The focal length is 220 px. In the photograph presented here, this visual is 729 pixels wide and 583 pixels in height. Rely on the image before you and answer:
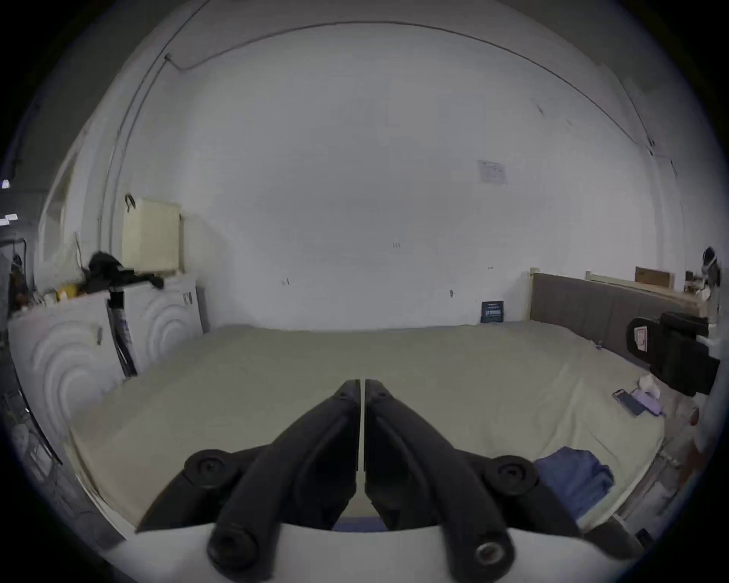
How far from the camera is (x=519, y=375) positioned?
1.866ft

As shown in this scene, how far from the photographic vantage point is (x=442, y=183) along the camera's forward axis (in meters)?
1.122

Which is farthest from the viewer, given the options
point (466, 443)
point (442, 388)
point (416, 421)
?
point (442, 388)

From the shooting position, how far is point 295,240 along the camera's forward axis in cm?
116.5

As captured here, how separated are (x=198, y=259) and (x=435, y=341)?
1544 millimetres

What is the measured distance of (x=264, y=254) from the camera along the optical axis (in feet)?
3.851

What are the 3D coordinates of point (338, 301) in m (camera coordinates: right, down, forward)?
(-0.151, 0.050, 1.215)

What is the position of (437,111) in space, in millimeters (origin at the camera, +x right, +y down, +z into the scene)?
(482, -1201, 1037)

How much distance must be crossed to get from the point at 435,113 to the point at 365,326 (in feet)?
4.795

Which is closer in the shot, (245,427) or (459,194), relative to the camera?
(245,427)

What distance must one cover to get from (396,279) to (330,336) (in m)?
0.483

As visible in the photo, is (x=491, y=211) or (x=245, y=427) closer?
(x=245, y=427)

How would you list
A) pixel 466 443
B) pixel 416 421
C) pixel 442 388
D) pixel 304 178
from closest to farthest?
pixel 416 421, pixel 466 443, pixel 442 388, pixel 304 178

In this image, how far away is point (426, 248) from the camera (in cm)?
117.8

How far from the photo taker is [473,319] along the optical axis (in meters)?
1.240

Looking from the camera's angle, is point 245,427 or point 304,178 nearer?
point 245,427

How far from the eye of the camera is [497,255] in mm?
1183

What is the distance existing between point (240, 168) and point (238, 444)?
1459mm

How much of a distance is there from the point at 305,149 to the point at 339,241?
0.622 m

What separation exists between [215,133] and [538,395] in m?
2.271

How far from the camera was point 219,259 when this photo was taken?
117.4 cm

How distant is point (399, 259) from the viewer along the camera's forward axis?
118.5 centimetres

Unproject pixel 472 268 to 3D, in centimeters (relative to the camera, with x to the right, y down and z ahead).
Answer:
(65.3, -14.2, 119.6)
